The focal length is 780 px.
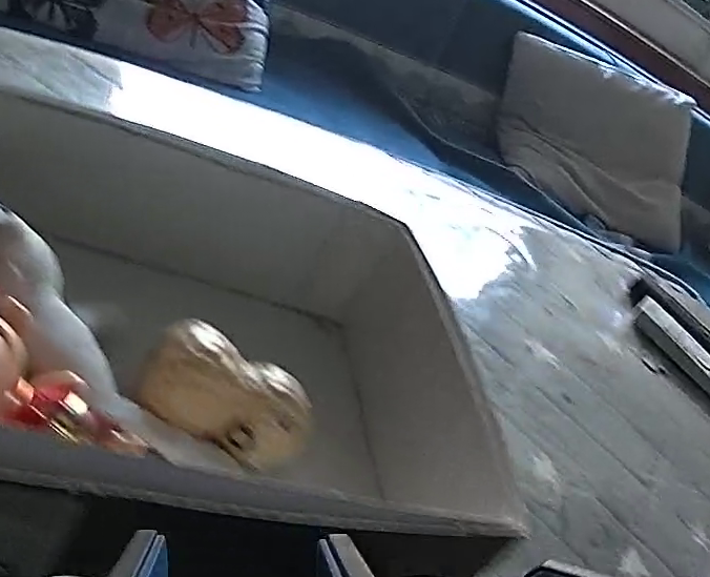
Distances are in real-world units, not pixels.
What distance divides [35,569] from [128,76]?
42.3cm

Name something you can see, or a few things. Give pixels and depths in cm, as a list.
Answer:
- white plush rabbit (13, 245): 25.5 cm
- tan peanut toy (228, 387): 27.9 cm

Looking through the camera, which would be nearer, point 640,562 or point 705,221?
point 640,562

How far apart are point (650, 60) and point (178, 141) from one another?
2537 mm

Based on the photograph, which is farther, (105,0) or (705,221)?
(705,221)

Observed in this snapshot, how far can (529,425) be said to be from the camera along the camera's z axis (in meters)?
0.44

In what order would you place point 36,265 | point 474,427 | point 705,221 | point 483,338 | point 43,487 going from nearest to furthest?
point 43,487
point 36,265
point 474,427
point 483,338
point 705,221

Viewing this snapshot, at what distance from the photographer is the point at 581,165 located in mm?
1985

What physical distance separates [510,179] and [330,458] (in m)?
1.65

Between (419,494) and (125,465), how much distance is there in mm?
156

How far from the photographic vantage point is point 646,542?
1.321 feet

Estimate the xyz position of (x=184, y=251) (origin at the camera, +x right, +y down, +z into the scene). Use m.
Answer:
(-0.083, -0.018, 0.374)

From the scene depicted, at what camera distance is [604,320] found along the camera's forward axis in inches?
24.08

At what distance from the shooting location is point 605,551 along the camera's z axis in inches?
14.92

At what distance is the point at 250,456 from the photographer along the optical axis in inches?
11.21

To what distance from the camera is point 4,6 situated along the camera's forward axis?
1325mm

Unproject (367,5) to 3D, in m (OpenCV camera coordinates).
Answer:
(0.045, -0.702, 1.858)

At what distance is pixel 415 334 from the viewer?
1.155 feet
